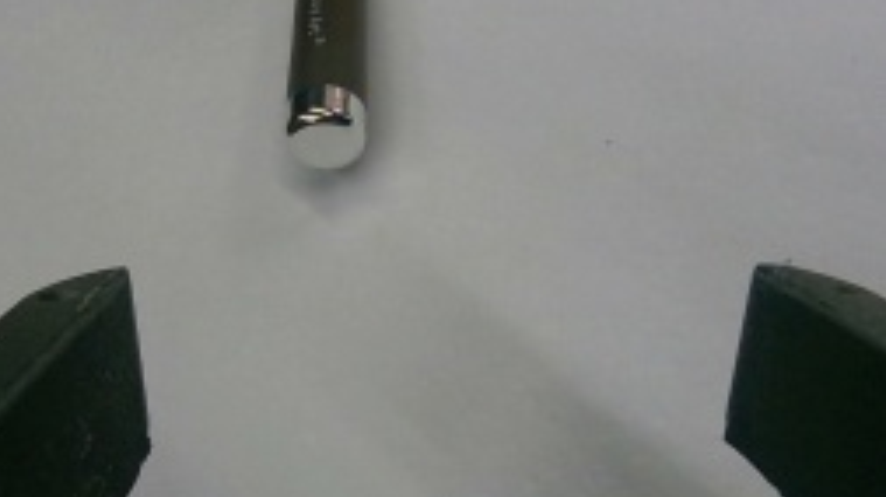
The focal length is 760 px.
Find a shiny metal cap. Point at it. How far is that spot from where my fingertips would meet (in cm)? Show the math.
Where the fingertips would meet: at (444, 369), depth: about 11.2 cm
Shiny metal cap: at (327, 124), depth: about 16.7 cm
Forward = object depth - fingertip depth = 16.7 - 11.2 = 5.5 cm
Right of the fingertips: about -2.1 cm
Down from the fingertips: about -5.0 cm
Total distance = sqrt(forward^2 + right^2 + down^2) = sqrt(5.5^2 + (-2.1)^2 + (-5.0)^2) = 7.7 cm
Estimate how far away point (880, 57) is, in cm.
15.8
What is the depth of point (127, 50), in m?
0.233
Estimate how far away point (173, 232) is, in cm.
19.3
